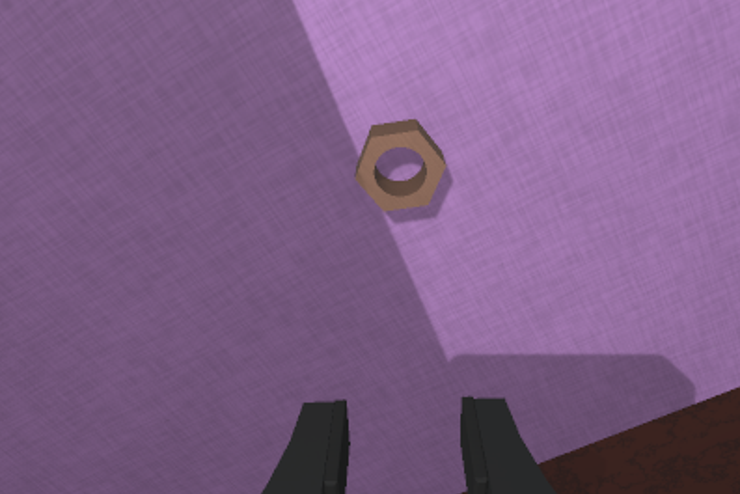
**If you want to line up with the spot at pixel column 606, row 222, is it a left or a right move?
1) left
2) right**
2)

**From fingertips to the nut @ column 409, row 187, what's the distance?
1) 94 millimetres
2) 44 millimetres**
1)

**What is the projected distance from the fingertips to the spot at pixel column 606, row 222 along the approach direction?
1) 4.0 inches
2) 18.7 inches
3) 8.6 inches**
1)

